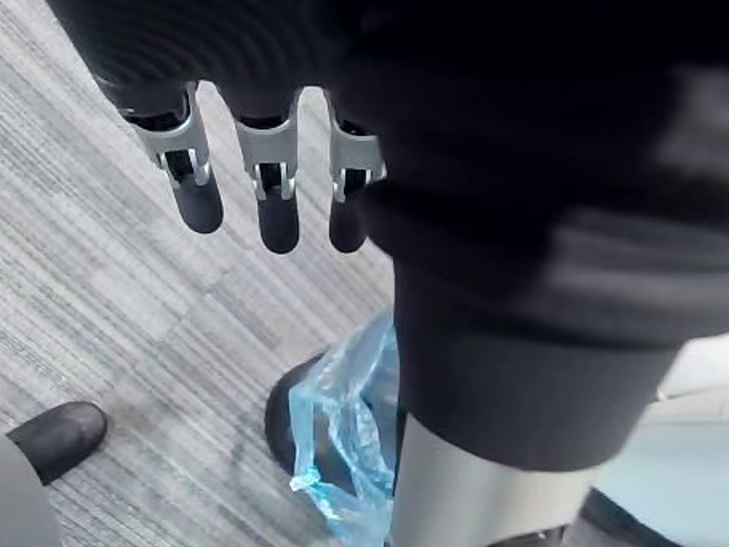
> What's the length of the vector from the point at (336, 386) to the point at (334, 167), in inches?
Around 13 in
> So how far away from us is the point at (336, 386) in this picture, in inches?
Around 17 in
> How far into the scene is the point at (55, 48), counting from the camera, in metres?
Around 0.63 m
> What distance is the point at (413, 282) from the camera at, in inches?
Around 3 in
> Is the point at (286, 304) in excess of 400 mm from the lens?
Yes
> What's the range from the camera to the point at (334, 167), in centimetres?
Around 14 cm
